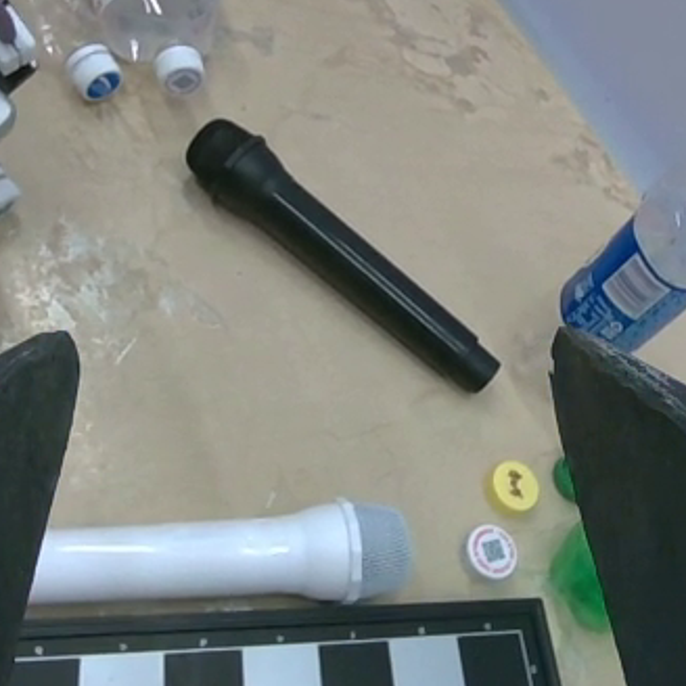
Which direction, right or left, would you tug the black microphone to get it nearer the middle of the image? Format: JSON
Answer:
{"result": "right"}
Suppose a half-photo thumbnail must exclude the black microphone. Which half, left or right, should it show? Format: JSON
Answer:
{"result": "right"}
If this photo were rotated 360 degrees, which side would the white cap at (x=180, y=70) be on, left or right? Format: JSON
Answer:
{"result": "left"}
